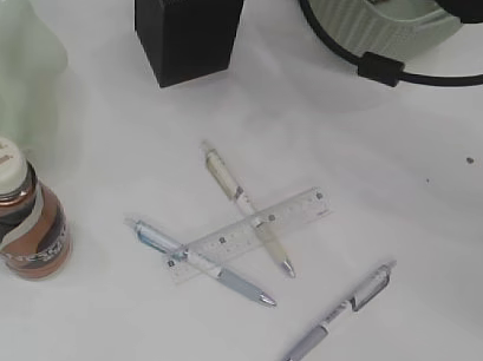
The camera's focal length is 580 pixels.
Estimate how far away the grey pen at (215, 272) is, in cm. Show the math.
True size ≈ 14.7 cm
Edges: (127, 223), (274, 305)
Size in pixels = √((274 − 127)² + (305 − 223)²) = 168 px
Depth = focal length × true size ÷ size in pixels = 580 × 14.7 ÷ 168 = 50.8 cm
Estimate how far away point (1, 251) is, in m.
0.42
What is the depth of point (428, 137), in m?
0.56
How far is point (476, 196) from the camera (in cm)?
55.0
